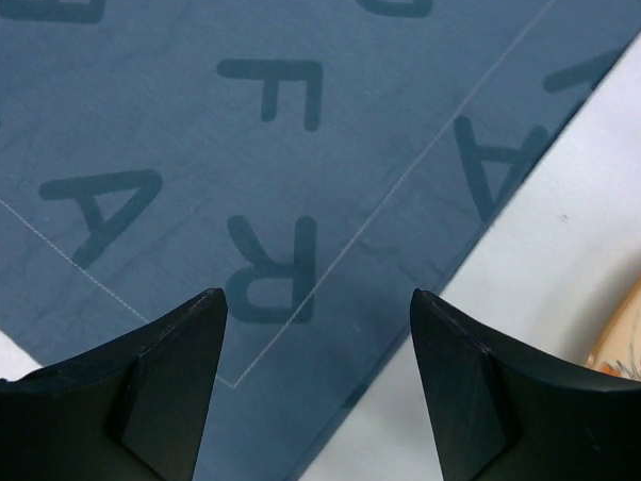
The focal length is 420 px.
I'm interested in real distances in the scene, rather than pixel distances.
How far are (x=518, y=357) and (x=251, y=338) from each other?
0.148m

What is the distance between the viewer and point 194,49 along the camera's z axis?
0.715 ft

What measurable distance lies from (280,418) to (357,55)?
192 mm

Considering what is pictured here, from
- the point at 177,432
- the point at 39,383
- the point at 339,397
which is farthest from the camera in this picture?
the point at 339,397

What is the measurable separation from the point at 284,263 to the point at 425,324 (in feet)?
0.328

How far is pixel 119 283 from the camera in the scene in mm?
207

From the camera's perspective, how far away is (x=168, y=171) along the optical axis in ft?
0.699

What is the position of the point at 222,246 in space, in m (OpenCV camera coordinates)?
(-0.050, 0.003, 0.212)

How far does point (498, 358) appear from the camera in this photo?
8.3 centimetres

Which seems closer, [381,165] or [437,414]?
[437,414]

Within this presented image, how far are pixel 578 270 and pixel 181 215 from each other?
0.210 meters

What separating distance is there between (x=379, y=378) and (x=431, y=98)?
0.149 metres

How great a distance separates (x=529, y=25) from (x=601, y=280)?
14.5cm

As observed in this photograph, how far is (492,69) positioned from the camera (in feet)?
0.743

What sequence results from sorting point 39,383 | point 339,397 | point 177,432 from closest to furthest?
point 39,383
point 177,432
point 339,397

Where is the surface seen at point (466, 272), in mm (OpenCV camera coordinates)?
(76, 17, 220)

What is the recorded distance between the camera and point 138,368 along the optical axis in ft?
0.264

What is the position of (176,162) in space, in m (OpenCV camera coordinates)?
(-0.074, -0.040, 0.214)

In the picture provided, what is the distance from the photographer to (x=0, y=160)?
8.20 inches

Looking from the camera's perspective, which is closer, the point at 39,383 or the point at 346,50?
the point at 39,383

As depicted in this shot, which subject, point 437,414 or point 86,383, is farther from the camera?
point 437,414

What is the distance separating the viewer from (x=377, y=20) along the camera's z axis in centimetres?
22.4

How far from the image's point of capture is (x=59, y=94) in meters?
0.212
